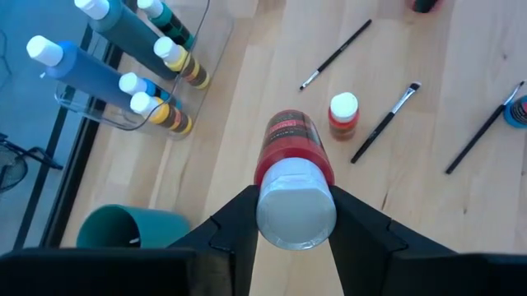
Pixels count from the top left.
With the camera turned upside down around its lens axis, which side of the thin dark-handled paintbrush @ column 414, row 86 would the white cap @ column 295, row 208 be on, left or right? Right.
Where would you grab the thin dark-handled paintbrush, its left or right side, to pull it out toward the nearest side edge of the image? Right.
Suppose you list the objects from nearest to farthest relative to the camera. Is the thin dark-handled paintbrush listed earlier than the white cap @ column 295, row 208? No.
